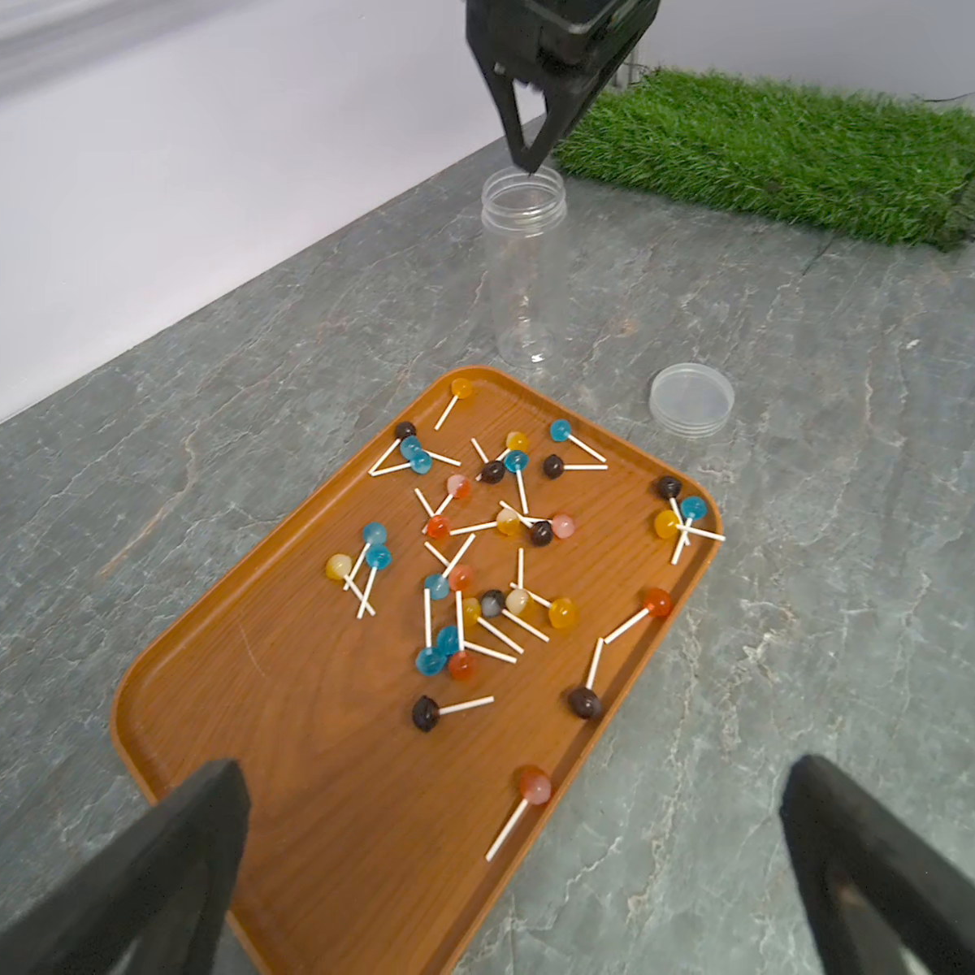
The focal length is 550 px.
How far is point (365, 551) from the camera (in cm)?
33.4
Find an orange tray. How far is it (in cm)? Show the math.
Location: (307, 717)
Endpoints: (232, 568), (570, 785)
Apparent size = sqrt((570 - 232)^2 + (785 - 568)^2) = 402 px
True size: about 22.6 cm
Depth = focal length * true size / apparent size = 550 * 22.6 / 402 = 30.9 cm
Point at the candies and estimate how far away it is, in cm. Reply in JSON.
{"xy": [463, 578], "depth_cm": 31.4}
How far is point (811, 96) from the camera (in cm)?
52.8
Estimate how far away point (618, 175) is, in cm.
53.2
